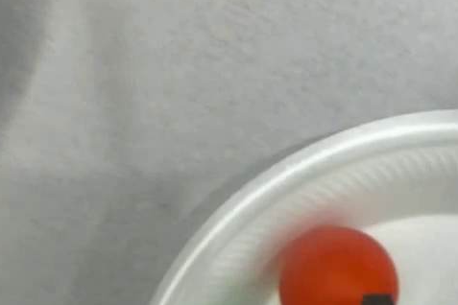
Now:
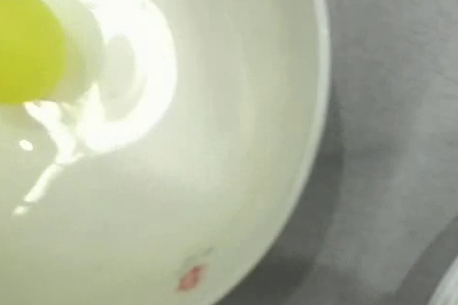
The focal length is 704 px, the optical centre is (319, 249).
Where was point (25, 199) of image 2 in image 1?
out of view
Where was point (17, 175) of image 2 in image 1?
out of view
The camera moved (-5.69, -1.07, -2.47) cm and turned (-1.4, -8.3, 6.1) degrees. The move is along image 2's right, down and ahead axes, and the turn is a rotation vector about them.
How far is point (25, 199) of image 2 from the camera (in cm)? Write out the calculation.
In image 1: out of view, so can't triangulate
Depth ≈ 26.0 cm
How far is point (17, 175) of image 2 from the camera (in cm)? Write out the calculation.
In image 1: out of view, so can't triangulate
Depth ≈ 26.1 cm
